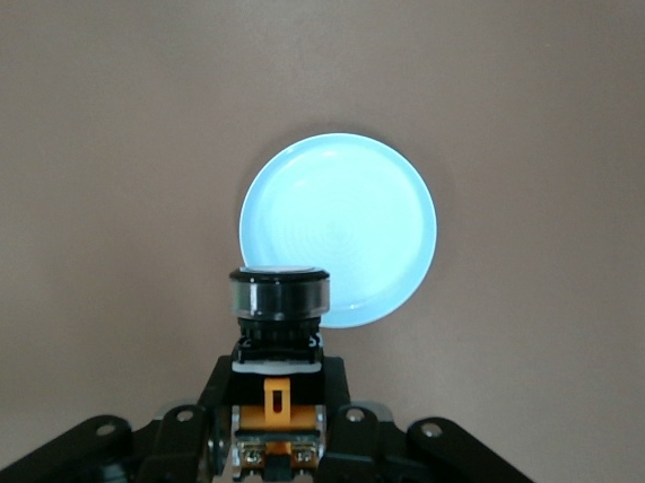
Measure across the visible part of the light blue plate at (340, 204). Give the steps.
Actual span: about 18.6 cm
Opposite edges: (267, 164), (418, 286)
Span in pixels = sqrt((418 - 267)^2 + (286 - 164)^2) = 194 px
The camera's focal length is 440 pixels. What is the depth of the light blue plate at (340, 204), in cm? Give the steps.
Distance from the camera = focal length * actual span / span in pixels = 440 * 18.6 / 194 = 42.2 cm
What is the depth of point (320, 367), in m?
0.139
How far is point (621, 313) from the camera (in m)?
0.447
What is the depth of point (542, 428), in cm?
46.9
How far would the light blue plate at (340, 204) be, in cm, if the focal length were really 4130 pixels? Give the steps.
Distance from the camera = focal length * actual span / span in pixels = 4130 * 18.6 / 194 = 396.0 cm
